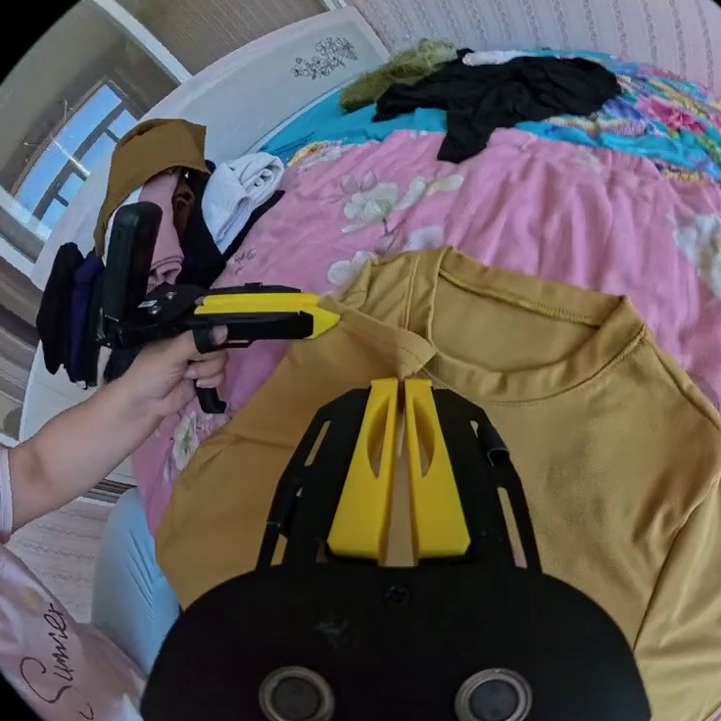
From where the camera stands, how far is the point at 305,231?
0.404 m

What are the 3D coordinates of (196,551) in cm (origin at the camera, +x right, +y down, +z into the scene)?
(-21.2, 22.5, 25.7)

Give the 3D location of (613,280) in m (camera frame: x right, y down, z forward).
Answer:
(0.201, -0.071, 0.156)

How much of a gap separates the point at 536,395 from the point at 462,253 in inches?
6.10

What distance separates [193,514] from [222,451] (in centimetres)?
10.0

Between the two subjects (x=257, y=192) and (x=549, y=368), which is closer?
(x=549, y=368)

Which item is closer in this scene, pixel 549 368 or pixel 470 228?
pixel 549 368

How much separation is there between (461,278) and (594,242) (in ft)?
0.425

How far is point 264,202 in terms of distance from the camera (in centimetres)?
55.3

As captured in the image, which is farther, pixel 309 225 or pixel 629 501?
pixel 309 225

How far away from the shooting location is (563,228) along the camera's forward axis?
19.1 cm

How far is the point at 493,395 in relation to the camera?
0.185 metres

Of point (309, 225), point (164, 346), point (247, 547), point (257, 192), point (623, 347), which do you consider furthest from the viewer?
point (257, 192)

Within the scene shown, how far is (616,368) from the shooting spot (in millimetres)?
136

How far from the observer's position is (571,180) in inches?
7.98

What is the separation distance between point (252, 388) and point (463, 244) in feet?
0.939

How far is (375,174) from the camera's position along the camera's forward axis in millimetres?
380

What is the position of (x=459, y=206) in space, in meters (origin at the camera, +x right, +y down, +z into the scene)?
(0.106, -0.176, 0.269)

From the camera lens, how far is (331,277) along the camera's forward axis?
1.091 feet

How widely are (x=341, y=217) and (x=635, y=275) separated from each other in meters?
0.364

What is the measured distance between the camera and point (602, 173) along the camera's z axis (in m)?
0.196

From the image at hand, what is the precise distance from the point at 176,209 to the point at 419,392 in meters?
0.589

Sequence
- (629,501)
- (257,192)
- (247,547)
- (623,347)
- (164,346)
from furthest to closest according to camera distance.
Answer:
(257,192) > (247,547) > (164,346) > (623,347) > (629,501)
